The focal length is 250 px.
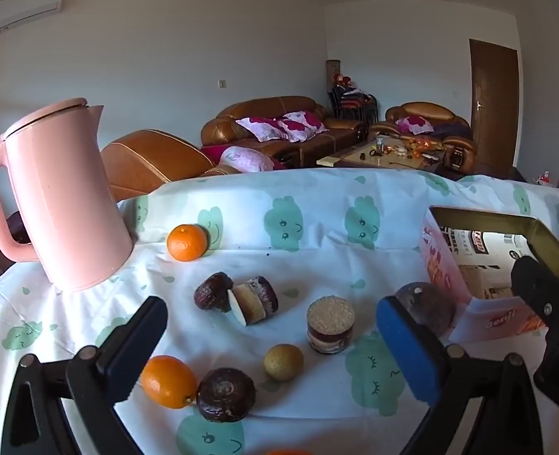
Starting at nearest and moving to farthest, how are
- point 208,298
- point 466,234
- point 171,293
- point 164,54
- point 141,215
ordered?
point 208,298 < point 171,293 < point 466,234 < point 141,215 < point 164,54

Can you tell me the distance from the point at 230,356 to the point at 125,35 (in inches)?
102.60

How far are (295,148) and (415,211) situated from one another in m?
2.097

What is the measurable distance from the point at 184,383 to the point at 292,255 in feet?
0.581

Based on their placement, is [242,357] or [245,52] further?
[245,52]

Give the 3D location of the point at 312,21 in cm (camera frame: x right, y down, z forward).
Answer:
(61.1, -357.1, 326.9)

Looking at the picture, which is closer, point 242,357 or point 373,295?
point 242,357

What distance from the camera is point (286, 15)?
2825 mm

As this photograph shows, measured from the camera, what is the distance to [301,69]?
134.19 inches

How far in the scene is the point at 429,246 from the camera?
22.8cm

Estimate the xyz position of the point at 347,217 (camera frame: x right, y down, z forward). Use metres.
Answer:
(0.078, -0.011, 0.284)

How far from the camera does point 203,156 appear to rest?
112.7cm

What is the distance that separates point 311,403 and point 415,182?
27.3 centimetres

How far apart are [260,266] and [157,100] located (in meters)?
2.404

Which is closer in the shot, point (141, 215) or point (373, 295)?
point (373, 295)

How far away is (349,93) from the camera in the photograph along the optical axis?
3600mm

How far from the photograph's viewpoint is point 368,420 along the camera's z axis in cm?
11.4

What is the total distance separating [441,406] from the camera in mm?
40

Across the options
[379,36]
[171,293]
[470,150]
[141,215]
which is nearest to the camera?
[171,293]

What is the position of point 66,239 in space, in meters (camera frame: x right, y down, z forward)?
(-0.239, 0.014, 0.208)

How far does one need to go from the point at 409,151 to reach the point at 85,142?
7.012 ft

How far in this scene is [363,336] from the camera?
175 mm

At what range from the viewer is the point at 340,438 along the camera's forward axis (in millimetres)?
107
